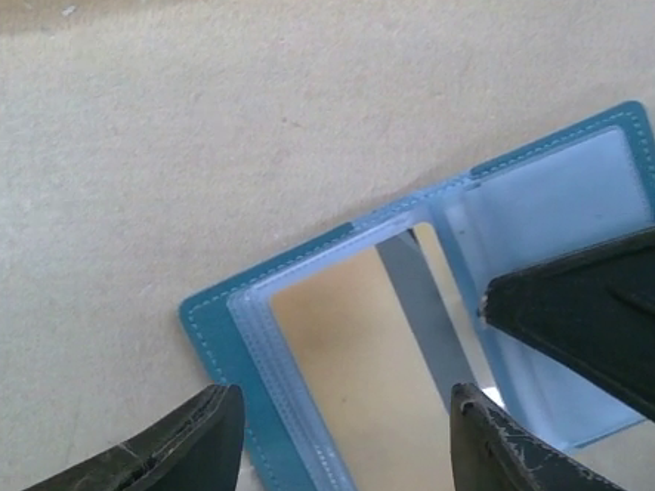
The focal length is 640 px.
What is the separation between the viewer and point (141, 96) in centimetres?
18.5

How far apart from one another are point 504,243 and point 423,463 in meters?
0.07

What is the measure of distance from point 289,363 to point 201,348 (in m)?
0.03

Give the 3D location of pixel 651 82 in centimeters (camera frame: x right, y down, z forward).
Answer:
(11.9, -6.0, 22.9)

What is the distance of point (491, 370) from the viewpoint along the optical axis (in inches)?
7.98

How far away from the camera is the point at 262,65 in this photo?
0.635ft

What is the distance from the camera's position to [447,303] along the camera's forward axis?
201mm

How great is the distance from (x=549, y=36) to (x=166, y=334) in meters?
0.16

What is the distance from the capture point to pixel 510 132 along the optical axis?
8.44 inches

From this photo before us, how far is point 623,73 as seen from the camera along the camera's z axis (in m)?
0.23

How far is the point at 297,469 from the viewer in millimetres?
194

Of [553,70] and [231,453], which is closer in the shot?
[231,453]

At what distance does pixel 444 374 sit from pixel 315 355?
4.2 cm

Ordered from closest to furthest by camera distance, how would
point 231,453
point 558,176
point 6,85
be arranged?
point 231,453
point 6,85
point 558,176

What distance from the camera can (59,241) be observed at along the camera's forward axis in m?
0.18

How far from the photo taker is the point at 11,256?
0.580ft

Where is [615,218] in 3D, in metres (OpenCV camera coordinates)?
(0.094, -0.009, 0.201)

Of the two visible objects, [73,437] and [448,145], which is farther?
[448,145]

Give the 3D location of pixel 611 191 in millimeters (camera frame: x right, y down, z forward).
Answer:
(92, -18, 201)

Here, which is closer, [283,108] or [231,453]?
[231,453]

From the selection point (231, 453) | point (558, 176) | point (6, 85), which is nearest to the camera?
point (231, 453)

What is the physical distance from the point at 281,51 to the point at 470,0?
0.217 ft

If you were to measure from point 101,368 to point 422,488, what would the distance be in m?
0.10
